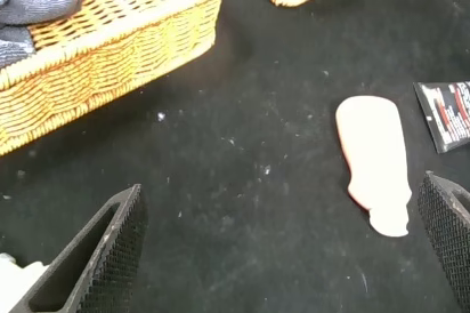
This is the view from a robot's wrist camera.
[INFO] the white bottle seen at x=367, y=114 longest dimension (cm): 11.7
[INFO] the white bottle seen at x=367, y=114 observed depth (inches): 11.8
